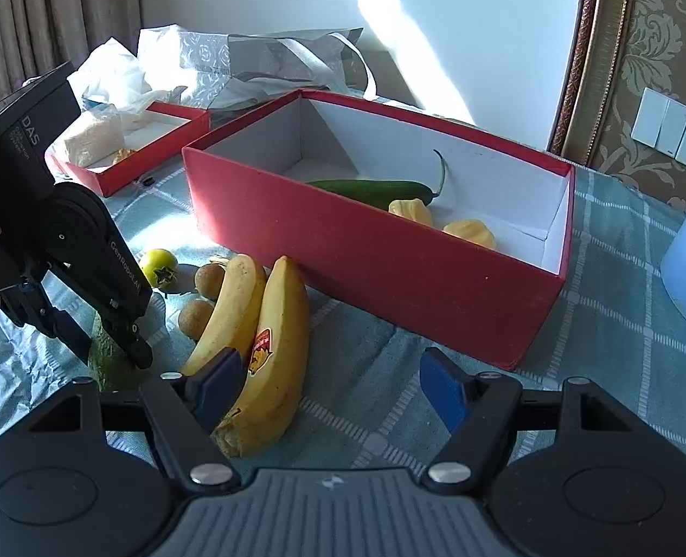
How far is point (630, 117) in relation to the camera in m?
0.483

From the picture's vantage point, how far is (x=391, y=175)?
1.431 feet

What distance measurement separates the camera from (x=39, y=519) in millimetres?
38

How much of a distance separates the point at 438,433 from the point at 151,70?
0.719m

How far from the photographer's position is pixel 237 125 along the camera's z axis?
0.358m

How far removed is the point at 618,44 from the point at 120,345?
70.2 centimetres

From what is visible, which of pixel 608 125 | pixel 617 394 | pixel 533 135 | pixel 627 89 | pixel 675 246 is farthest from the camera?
pixel 533 135

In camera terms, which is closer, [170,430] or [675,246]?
[170,430]

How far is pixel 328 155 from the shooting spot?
0.457 meters

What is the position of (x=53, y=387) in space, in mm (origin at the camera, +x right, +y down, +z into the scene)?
(-219, 87, 243)

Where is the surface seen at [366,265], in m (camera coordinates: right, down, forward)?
(0.017, -0.009, 0.282)

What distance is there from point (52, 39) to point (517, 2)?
1152 mm

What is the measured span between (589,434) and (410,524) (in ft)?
0.130

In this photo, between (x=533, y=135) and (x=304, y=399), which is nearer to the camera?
(x=304, y=399)

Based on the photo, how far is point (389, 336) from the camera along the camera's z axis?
300mm

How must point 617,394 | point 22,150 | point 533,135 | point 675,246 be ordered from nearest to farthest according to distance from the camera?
point 22,150 → point 617,394 → point 675,246 → point 533,135

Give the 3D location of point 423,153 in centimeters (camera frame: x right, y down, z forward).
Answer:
(8.4, -12.9, 40.0)

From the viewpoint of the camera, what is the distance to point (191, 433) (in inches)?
2.67

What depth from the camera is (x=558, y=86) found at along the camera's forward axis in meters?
0.589

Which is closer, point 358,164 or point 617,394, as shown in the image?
point 617,394

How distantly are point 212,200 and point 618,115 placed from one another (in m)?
0.602

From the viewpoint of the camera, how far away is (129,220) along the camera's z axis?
0.389 metres

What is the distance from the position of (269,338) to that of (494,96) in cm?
66.5
